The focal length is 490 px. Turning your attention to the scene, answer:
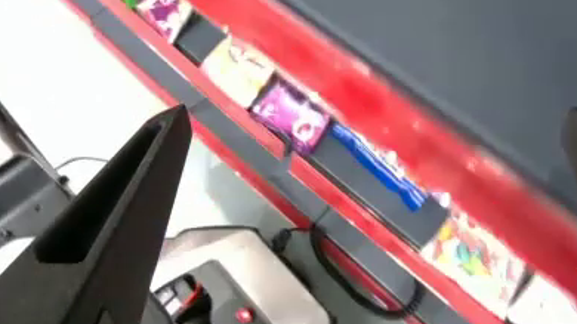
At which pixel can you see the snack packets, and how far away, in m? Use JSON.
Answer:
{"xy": [295, 116], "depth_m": 0.705}

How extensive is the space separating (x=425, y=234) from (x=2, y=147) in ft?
1.561

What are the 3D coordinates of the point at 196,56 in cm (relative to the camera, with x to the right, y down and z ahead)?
(-14.8, -17.0, 79.6)

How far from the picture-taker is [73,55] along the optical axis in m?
1.468

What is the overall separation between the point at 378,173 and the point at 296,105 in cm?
15.8

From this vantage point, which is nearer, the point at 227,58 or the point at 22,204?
the point at 22,204

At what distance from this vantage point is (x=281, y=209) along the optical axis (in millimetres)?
1115

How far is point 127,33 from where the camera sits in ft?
4.390

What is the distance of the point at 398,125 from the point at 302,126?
17.29 inches

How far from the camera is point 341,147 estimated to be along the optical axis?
0.681 metres

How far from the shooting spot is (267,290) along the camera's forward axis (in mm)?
929

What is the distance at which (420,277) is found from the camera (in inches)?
25.20

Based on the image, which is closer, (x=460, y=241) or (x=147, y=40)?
(x=460, y=241)

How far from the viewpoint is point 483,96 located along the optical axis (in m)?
0.244

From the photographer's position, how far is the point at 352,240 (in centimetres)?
104.1

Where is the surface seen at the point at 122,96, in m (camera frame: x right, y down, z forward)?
(-0.458, -0.182, 1.389)

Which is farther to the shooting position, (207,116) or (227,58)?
(207,116)

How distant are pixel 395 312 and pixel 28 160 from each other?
771mm
